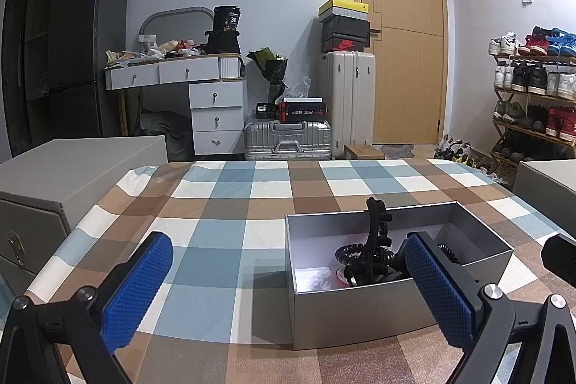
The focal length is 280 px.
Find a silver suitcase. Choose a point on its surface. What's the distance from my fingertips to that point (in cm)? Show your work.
Where the fingertips would meet: at (288, 229), depth: about 13.1 cm
Silver suitcase: at (267, 139), depth: about 147.0 cm
Forward = object depth - fingertip depth = 147.0 - 13.1 = 133.9 cm
Right of the fingertips: about -11.7 cm
Down from the fingertips: about -13.1 cm
Straight-line distance = sqrt(forward^2 + right^2 + down^2) = sqrt(133.9^2 + (-11.7)^2 + (-13.1)^2) = 135.0 cm
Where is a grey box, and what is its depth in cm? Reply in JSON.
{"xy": [328, 312], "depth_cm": 15.1}
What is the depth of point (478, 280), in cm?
15.9
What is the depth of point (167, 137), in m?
1.793
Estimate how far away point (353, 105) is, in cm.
164.9
